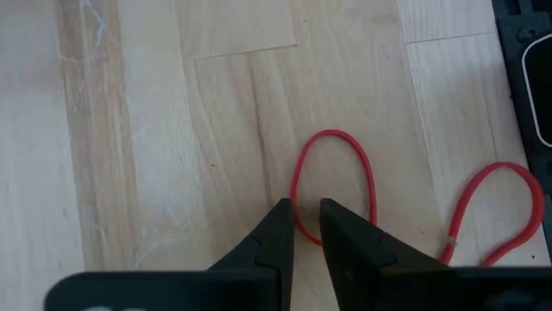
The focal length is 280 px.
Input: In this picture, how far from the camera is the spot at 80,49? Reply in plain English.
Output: Roughly 95 mm.
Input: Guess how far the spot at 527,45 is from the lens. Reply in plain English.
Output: Close to 109 mm.
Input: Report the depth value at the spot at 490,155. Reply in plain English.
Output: Its depth is about 108 mm.
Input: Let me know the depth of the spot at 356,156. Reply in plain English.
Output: Close to 103 mm.
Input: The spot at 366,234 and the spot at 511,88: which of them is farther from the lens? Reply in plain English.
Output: The spot at 511,88 is the more distant one.
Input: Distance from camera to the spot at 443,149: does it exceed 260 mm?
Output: no
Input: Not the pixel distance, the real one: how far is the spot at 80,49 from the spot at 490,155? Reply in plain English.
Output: The distance is about 155 mm.
